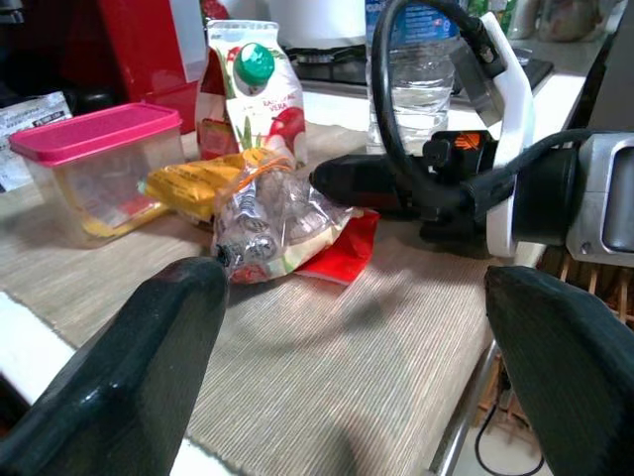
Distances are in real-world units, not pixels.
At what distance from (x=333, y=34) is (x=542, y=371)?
0.63 meters

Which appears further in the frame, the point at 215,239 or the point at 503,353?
the point at 215,239

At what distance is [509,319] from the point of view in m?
0.09

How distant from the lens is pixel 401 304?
0.634ft

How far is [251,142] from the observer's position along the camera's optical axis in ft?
0.95

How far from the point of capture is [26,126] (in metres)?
0.30

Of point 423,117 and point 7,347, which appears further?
point 423,117

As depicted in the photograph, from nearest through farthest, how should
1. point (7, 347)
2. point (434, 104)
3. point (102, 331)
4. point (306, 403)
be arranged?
point (102, 331) → point (306, 403) → point (7, 347) → point (434, 104)

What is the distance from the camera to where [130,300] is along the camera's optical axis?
0.231 ft

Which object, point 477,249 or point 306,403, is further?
point 477,249

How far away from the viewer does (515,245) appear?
0.20m

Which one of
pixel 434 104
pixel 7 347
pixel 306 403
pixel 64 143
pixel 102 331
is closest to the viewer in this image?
pixel 102 331

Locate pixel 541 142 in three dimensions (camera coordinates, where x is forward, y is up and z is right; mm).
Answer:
(177, 44, 99)

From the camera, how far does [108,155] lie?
0.23 meters

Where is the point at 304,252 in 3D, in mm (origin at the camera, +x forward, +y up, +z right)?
(197, -6, -8)

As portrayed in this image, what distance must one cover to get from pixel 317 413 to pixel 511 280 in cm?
9.1

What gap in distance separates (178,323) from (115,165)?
0.667ft

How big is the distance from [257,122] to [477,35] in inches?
6.37

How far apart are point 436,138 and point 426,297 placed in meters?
0.08

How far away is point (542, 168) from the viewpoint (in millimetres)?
177

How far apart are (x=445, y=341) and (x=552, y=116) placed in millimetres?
361

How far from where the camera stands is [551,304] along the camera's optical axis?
7.4 centimetres

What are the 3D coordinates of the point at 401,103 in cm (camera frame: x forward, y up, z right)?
(26.7, 9.1, 5.4)
